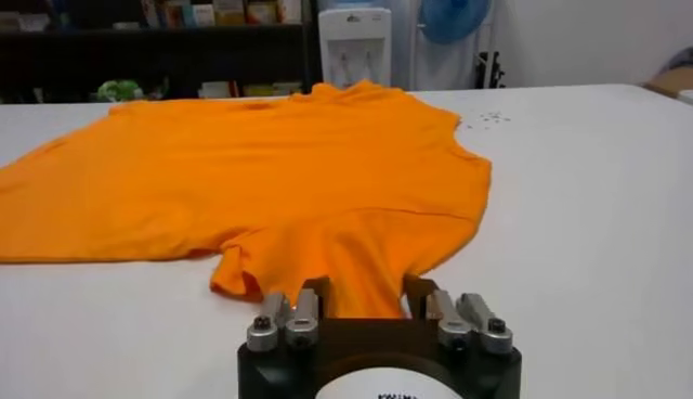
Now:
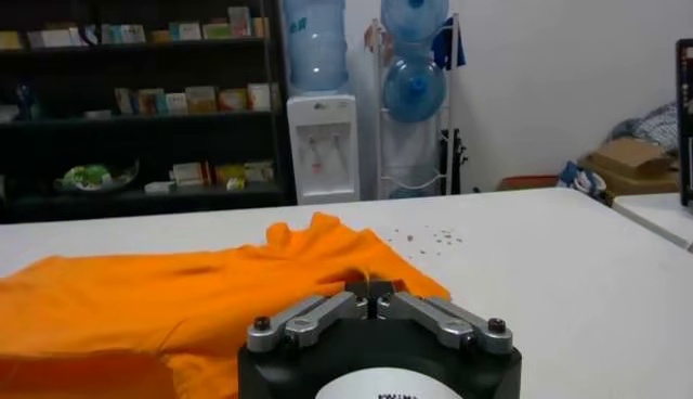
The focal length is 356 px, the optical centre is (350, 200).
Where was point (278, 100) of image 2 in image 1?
[309, 13]
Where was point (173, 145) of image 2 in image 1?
[201, 62]
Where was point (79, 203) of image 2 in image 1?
hidden
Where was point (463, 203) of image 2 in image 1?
[511, 95]
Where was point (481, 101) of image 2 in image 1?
[526, 22]
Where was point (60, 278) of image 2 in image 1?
[115, 137]
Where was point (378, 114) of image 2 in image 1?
[414, 30]
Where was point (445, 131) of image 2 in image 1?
[484, 54]
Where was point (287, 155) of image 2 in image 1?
[316, 76]
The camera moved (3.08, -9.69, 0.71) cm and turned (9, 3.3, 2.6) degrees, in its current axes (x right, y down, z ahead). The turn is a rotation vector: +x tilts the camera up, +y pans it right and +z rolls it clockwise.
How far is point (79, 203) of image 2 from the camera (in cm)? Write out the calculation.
Match in image 1: hidden, so can't triangulate
Depth ≈ 171.2 cm
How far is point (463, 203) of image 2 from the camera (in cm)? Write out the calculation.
Match in image 1: (511, 95)
Lens distortion: small
With the camera's turn undone = (511, 95) rotated by (-9, -3.3, -2.6) degrees = (479, 149)
Parallax in y = 149 − 203 = -54 px
Pixels from centre = 149 − 200 = -51 px
Depth = (focal length × move down − pixels from centre × move ahead) / parallax = (356 × (-9.69) − (-51) × 0.71) / (-54) = (-3449.64 − (-36.21)) / (-54) = -3413.43 / (-54) = 63.2 cm
